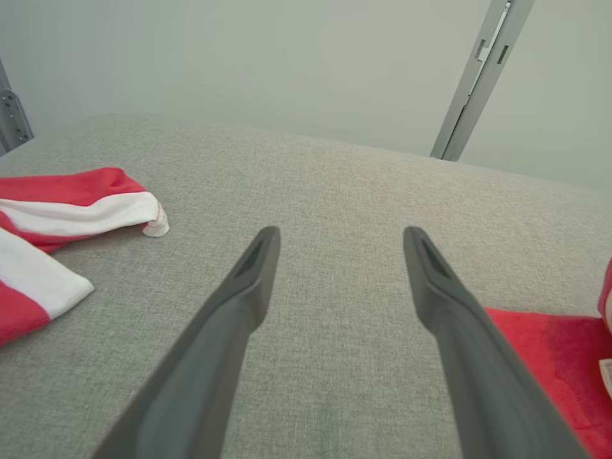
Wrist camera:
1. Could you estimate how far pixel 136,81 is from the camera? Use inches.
approximately 26.3 in
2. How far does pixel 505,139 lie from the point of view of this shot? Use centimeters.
approximately 67.9 cm
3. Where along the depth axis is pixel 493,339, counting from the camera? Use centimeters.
approximately 6.2 cm
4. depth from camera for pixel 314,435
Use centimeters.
approximately 15.4 cm
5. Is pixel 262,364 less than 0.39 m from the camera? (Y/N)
Y
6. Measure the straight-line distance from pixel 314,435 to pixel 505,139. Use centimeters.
approximately 76.3 cm
